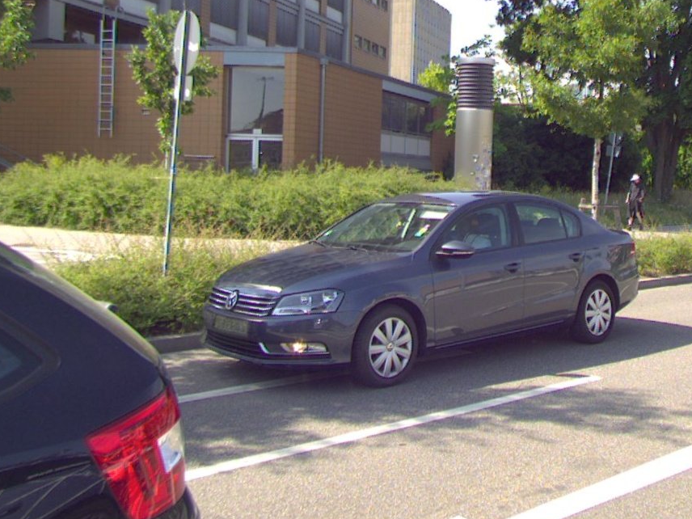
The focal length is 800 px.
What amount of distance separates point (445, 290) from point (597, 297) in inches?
83.3

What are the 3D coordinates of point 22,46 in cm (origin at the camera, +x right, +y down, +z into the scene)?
(-1090, -697, 2757)

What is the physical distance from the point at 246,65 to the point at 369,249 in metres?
19.9

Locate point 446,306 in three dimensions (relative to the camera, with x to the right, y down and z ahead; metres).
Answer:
(0.82, 0.36, 6.45)

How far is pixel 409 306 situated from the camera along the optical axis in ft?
21.2

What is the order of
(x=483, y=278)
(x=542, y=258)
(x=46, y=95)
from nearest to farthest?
1. (x=483, y=278)
2. (x=542, y=258)
3. (x=46, y=95)

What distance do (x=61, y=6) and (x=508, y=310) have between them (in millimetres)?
29391

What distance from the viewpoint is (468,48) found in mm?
23848

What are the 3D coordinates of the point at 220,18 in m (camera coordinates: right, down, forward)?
(-6.52, -12.16, 41.70)

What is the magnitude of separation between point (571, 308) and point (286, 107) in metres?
18.5

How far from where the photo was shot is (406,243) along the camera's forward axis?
6612 millimetres

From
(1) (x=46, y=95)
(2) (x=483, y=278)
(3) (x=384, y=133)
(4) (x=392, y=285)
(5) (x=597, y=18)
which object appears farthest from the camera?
(3) (x=384, y=133)

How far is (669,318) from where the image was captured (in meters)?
9.15

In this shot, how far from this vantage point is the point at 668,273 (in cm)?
1321

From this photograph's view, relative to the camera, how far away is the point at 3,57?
22945 mm

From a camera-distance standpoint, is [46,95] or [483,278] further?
[46,95]

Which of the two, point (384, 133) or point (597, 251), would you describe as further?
point (384, 133)

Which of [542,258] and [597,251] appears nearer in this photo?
[542,258]

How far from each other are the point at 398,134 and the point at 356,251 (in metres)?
26.3

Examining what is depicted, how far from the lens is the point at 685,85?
29149 millimetres

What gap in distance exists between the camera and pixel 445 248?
6.54 m

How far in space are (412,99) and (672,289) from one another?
74.1 ft

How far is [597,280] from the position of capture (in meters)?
7.77
